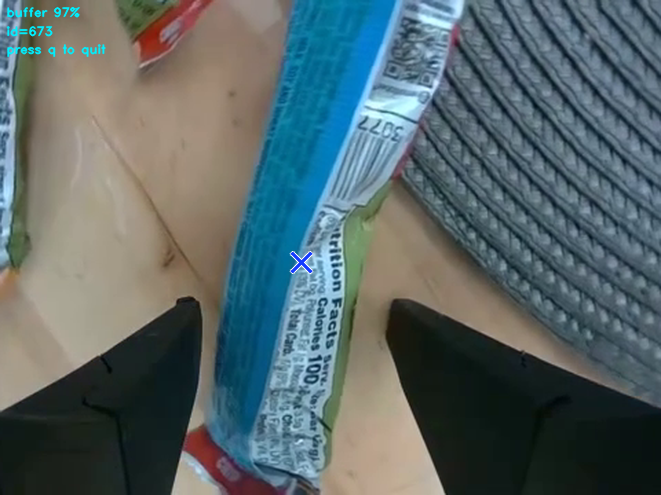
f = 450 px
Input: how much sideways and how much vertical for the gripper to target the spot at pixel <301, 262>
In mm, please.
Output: Left: 3 millimeters, then up: 22 millimeters.
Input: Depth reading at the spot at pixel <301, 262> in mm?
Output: 87 millimeters.
